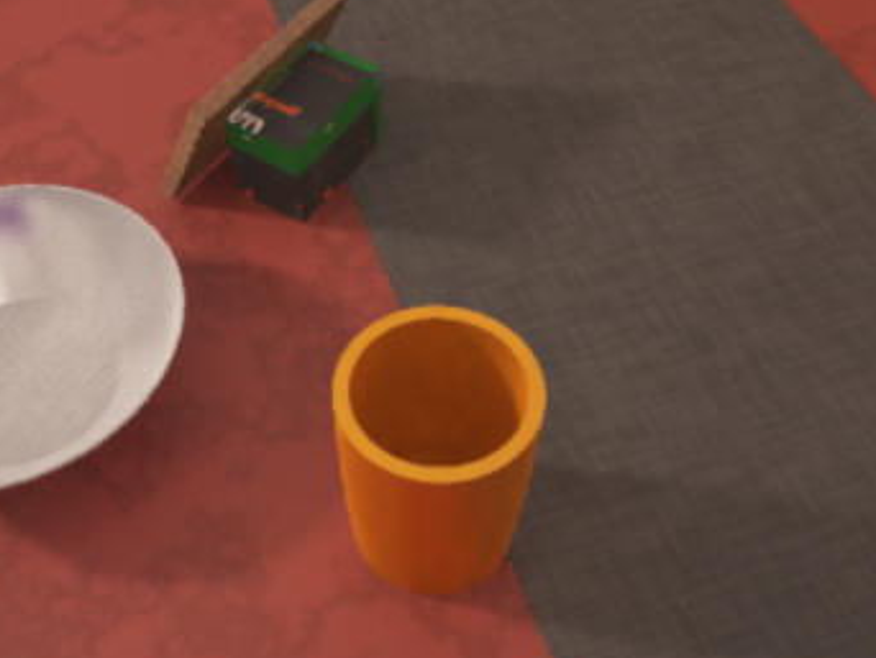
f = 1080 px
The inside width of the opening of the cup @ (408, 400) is 5.5 centimetres.
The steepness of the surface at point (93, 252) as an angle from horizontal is 48 degrees.
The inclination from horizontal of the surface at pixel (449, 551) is 88 degrees.
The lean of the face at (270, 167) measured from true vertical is 0 degrees.
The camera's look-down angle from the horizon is 53 degrees.
